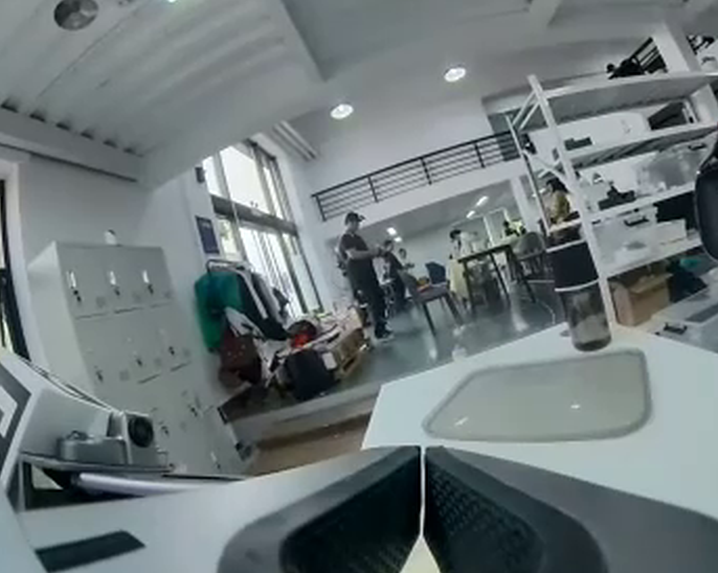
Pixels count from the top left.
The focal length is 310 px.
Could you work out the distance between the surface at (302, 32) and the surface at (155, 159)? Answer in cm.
around 180.1cm
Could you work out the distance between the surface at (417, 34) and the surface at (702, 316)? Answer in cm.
around 298.9cm
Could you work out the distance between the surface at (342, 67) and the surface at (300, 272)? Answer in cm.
around 391.0cm
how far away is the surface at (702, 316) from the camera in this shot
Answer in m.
around 1.222m
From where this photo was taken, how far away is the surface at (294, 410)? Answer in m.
around 2.670m
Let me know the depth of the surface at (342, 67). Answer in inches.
around 92.0in
